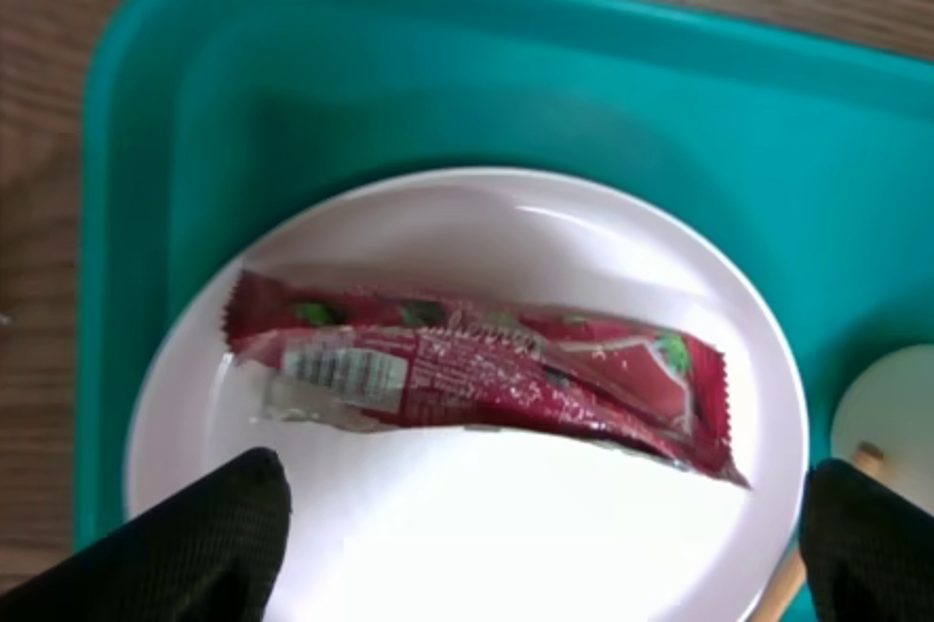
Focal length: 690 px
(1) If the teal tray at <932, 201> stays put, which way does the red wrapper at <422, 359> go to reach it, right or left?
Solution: right
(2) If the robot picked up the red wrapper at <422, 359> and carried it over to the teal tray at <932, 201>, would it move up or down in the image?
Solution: up
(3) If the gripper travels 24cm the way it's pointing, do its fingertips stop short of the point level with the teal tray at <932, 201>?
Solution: no
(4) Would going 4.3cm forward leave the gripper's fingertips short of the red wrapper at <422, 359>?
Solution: yes
